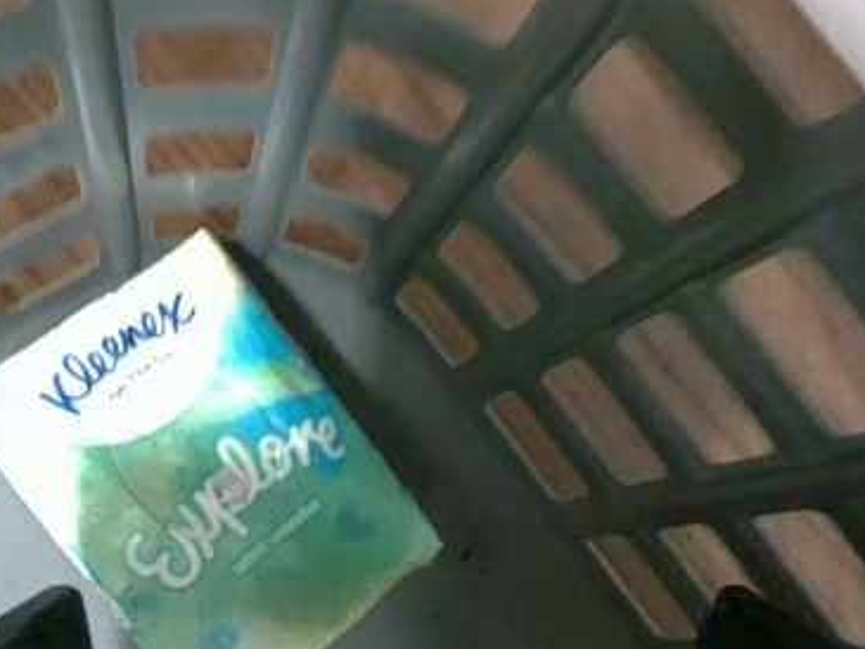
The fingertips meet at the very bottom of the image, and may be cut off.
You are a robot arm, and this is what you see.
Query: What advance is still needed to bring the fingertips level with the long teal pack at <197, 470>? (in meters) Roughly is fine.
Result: about 0.04 m
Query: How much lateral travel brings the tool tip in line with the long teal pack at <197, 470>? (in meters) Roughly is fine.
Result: left by 0.03 m
